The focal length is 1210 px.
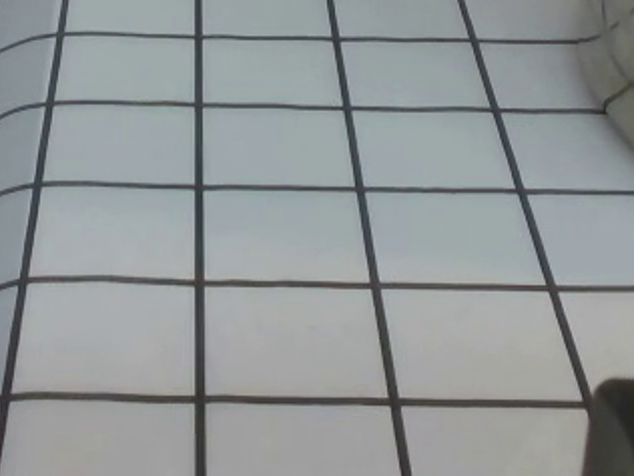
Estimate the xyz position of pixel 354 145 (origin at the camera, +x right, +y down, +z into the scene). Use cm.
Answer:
(1.2, -3.0, 38.9)

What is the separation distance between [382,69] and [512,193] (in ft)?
0.24

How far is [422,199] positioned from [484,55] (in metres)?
0.08

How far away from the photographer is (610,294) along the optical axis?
35.0cm

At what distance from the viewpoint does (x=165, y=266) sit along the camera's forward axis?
1.131 feet

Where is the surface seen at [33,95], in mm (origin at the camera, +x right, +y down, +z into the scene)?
(-95, -48, 398)

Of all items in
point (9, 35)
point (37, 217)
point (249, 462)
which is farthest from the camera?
point (9, 35)

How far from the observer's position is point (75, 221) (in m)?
0.35

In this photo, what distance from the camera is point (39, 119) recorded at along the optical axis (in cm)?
38.9

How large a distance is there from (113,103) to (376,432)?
0.15m

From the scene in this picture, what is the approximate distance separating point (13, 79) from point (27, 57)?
0.01m

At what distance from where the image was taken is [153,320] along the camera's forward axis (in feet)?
1.08

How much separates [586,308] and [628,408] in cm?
24.4

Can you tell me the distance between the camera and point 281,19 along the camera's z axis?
439mm

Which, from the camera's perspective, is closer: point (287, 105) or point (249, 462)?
point (249, 462)

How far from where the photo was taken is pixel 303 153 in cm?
38.4

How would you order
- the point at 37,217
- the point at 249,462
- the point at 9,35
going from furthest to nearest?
the point at 9,35, the point at 37,217, the point at 249,462

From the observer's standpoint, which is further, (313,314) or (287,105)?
(287,105)

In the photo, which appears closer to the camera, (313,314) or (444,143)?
(313,314)

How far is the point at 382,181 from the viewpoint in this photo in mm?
377

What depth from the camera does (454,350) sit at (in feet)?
1.08

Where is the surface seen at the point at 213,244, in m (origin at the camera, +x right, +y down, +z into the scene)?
(-0.030, 0.002, 0.352)

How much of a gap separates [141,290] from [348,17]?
0.507ft
